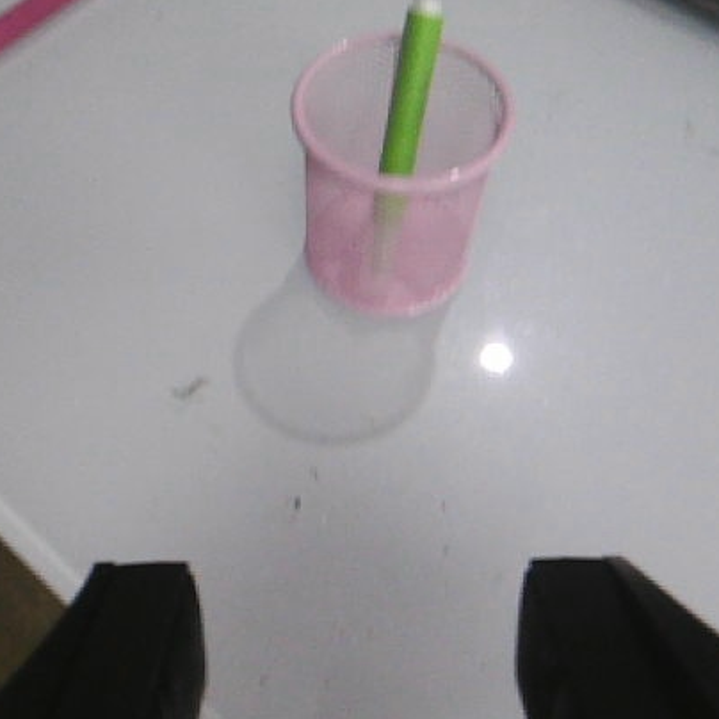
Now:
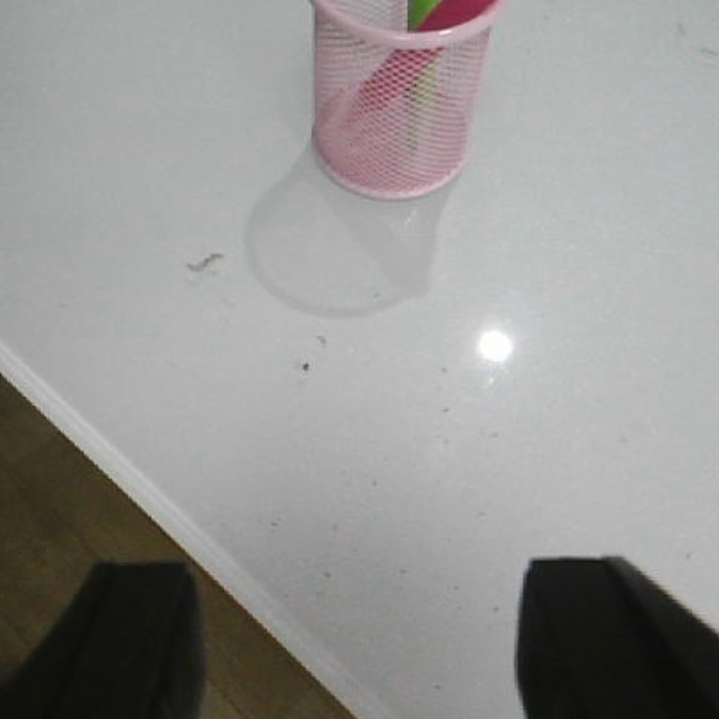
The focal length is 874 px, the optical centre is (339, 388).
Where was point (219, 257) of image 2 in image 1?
[207, 382]
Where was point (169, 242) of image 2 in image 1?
[157, 364]
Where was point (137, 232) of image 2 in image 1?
[124, 352]
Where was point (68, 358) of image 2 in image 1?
[50, 496]
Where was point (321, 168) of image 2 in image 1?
[313, 284]
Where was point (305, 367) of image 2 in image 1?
[296, 504]
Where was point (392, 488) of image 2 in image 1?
[386, 642]
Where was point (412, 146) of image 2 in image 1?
[407, 269]
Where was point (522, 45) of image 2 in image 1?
[522, 142]
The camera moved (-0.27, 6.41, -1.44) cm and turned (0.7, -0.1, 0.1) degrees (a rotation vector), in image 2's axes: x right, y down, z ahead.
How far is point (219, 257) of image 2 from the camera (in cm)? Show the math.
Same point in image 1: (207, 382)
Lens distortion: small
Corrected for the turn = (207, 382) rotated by (-0.7, 0.1, -0.1) degrees = (209, 393)
Parallax in y = 393 − 257 = 136 px
Pixels from centre = 393 − 388 = 5 px
Depth = (focal length × move down − pixels from centre × move ahead) ÷ parallax = (874 × 6.41 − 5 × (-1.44)) ÷ 136 = (5602.34 − (-7.2)) ÷ 136 = 5609.54 ÷ 136 = 41.2 cm
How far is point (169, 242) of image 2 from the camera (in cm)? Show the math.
Same point in image 1: (157, 364)
Lens distortion: small
Corrected for the turn = (157, 364) rotated by (-0.7, 0.1, -0.1) degrees = (159, 375)
Parallax in y = 375 − 242 = 133 px
Pixels from centre = 375 − 388 = -13 px
Depth = (focal length × move down − pixels from centre × move ahead) ÷ parallax = (874 × 6.41 − (-13) × (-1.44)) ÷ 133 = (5602.34 − 18.72) ÷ 133 = 5583.62 ÷ 133 = 42.0 cm
